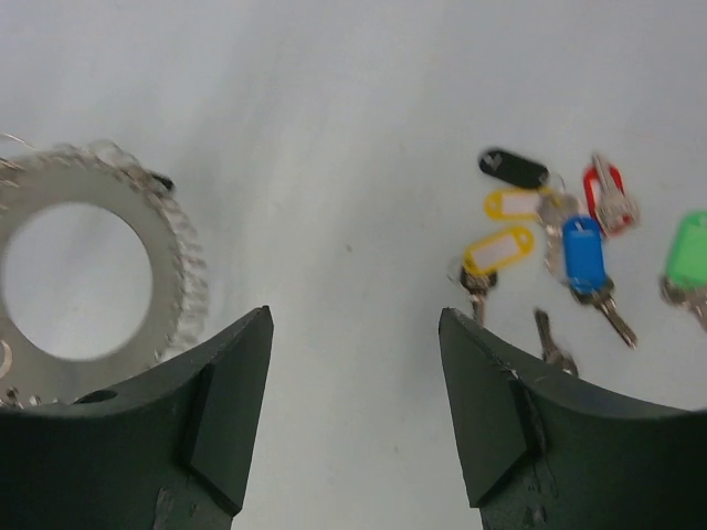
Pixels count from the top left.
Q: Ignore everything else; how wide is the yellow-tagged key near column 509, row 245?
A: Approx. 22 millimeters.
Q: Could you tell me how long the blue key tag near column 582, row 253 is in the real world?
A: Approx. 50 millimeters.
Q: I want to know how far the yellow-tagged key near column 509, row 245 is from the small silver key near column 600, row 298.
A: Approx. 64 millimeters.
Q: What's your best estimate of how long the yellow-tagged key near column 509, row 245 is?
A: Approx. 50 millimeters.
